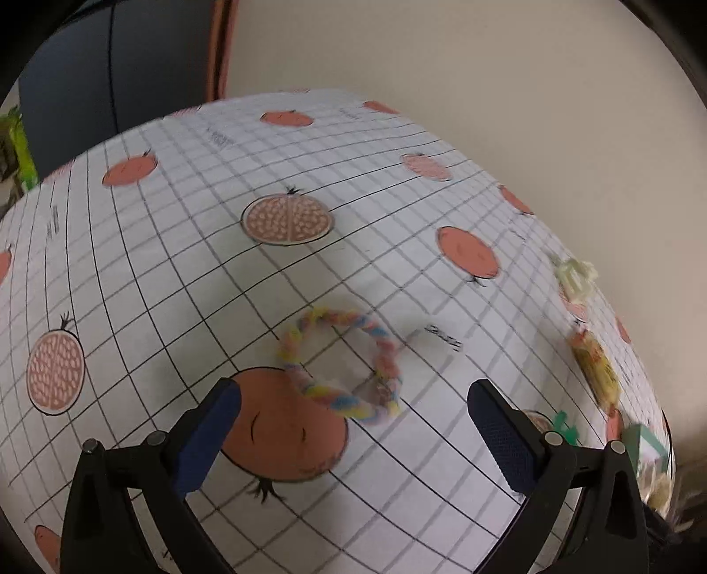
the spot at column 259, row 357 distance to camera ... 14.1 centimeters
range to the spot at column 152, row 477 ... 4.4 centimeters
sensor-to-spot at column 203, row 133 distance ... 24.6 centimeters
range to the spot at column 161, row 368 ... 12.1 centimeters
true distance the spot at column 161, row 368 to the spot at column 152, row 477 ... 9.5 centimeters
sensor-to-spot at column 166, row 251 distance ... 15.8 centimeters
